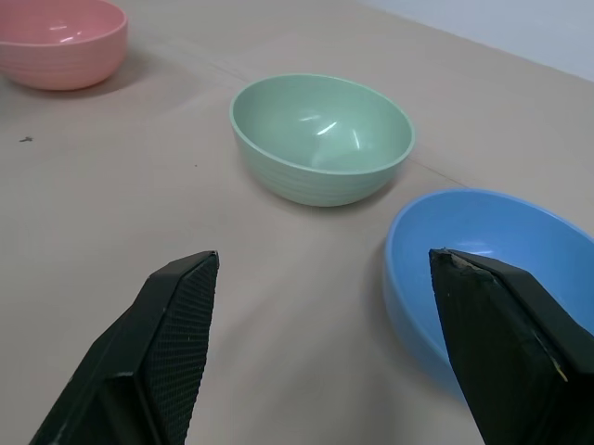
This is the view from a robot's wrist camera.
Query: Can you see whether point [378, 308] or point [353, 223] is farther from the camera?
Result: Point [353, 223]
Query: What's the distance from my viewpoint to point [264, 160]?
Result: 219 mm
Query: From the camera, how far is point [187, 175]?
Result: 287 mm
Query: Distance of point [194, 395] from the lens?
Result: 81 mm
Query: For my depth test, please say which of point [324, 214] and point [516, 61] is the farther object.
Result: Point [516, 61]
Query: Measure how far point [187, 175] and point [516, 61] are from each other.
Result: 572 mm
